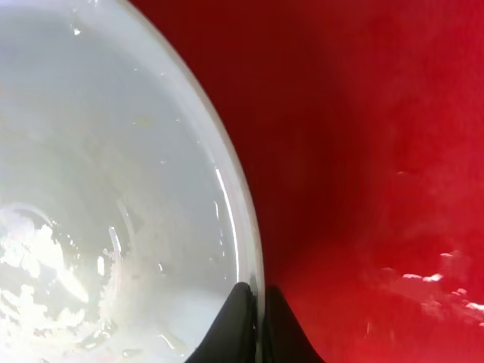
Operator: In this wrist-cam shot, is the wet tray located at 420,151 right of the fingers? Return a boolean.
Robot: true
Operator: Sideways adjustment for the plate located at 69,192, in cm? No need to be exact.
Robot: left: 7 centimetres
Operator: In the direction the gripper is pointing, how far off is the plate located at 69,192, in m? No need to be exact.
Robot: 0.03 metres
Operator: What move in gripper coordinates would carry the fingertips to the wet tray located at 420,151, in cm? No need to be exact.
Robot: right: 4 centimetres, up: 4 centimetres, forward: 1 centimetre
